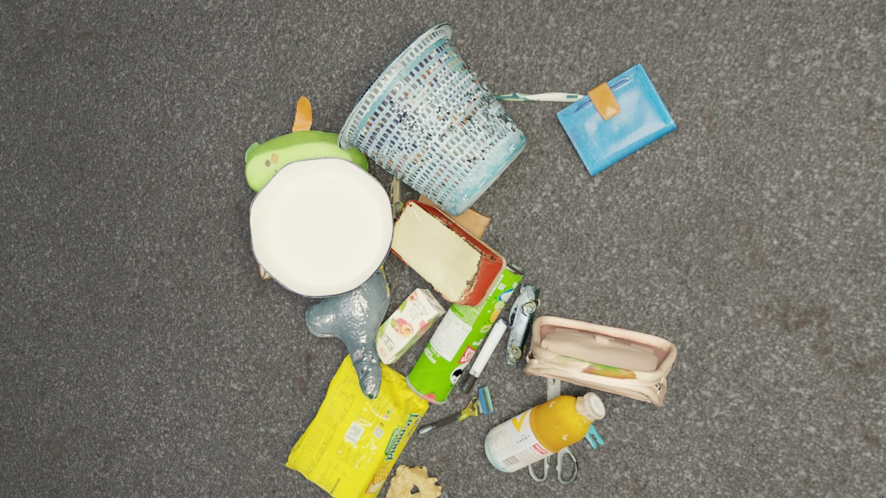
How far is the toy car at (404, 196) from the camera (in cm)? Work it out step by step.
Edge pixels: (396, 175), (396, 219)
Real size across the line of sight ~ 6.8 cm
Size in the image = 219 - 175 = 44 px
Focal length ~ 640 px
Depth = focal length * real size / size in the image = 640 * 6.8 / 44 = 98.9 cm
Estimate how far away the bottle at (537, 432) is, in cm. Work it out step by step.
Edge pixels: (487, 458), (601, 400)
Real size across the line of sight ~ 17.8 cm
Size in the image = sqrt((601 - 487)**2 + (458 - 400)**2) = 128 px
Depth = focal length * real size / size in the image = 640 * 17.8 / 128 = 89.0 cm
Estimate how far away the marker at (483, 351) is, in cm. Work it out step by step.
Edge pixels: (505, 319), (462, 391)
Real size across the line of sight ~ 12.8 cm
Size in the image = sqrt((505 - 462)**2 + (391 - 319)**2) = 84 px
Depth = focal length * real size / size in the image = 640 * 12.8 / 84 = 97.5 cm
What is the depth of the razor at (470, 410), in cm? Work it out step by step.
Edge pixels: (420, 436), (489, 390)
Real size across the line of sight ~ 12.8 cm
Size in the image = sqrt((489 - 420)**2 + (436 - 390)**2) = 83 px
Depth = focal length * real size / size in the image = 640 * 12.8 / 83 = 98.7 cm
